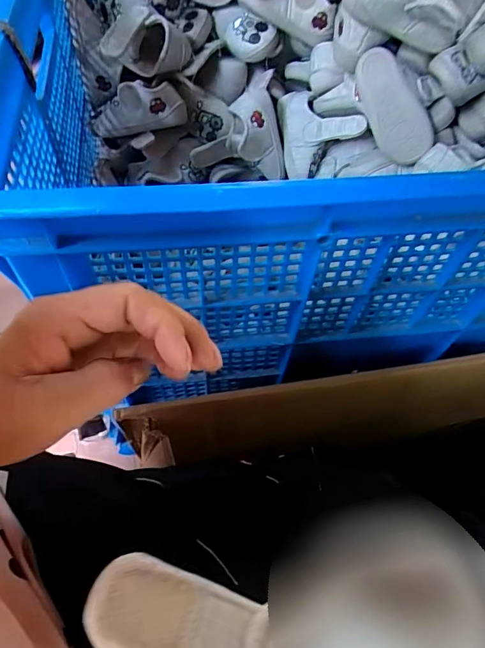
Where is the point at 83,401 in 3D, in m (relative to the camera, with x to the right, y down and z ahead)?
(-0.070, 0.034, 0.193)

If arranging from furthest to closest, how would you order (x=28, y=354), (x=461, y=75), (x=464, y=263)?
(x=461, y=75) > (x=464, y=263) > (x=28, y=354)

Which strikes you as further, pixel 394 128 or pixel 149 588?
pixel 394 128

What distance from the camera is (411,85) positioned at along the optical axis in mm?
583

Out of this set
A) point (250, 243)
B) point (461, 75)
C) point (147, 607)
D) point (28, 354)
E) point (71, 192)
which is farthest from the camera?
point (461, 75)

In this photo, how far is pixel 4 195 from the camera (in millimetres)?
279

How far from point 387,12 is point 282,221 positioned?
0.425m

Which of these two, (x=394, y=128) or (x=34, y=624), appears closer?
(x=34, y=624)

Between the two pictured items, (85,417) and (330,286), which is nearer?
(85,417)

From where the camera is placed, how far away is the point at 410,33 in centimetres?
57.3

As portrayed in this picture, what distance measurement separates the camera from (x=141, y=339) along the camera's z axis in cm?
24.4

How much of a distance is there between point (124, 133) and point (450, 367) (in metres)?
0.563

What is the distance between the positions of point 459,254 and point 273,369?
24.8 cm

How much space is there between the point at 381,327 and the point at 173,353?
13.37 inches

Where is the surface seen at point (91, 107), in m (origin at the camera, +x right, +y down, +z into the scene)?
(-0.239, -0.343, 0.695)

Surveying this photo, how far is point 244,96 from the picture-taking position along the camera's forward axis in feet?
2.218

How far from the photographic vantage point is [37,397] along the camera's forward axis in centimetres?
18.5

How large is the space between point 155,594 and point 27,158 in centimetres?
38.9

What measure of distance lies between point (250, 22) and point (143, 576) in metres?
0.758

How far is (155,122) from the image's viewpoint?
2.163ft

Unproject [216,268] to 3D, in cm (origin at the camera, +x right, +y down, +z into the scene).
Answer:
(-2.2, -4.7, 37.2)

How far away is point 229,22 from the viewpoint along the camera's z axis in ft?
2.217

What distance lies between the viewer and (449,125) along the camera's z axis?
637mm
